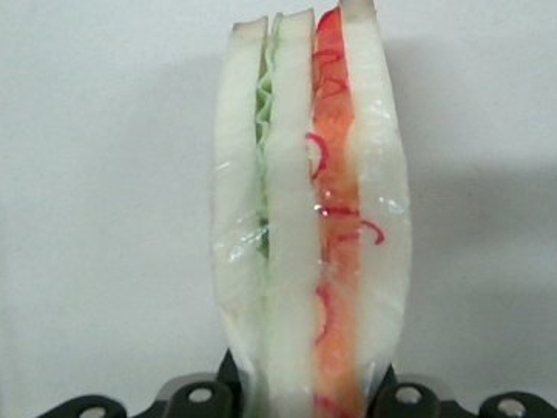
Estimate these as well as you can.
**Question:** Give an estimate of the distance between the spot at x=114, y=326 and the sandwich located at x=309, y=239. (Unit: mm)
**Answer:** approx 172 mm

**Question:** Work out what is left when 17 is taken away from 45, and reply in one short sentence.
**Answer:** Taking 17 away from 45 leaves 28.

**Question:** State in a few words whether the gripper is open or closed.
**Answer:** Partly open, jaws apart

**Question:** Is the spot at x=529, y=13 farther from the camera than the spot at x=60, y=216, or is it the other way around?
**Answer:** That's the spot at x=60, y=216.

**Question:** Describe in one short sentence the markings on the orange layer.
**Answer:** The orange layer has thin, curved pinkish-red squiggles on it.

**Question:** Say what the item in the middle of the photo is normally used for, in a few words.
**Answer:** Eating as a meal or snack

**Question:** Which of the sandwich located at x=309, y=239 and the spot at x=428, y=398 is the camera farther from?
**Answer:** The more distant is the sandwich located at x=309, y=239.

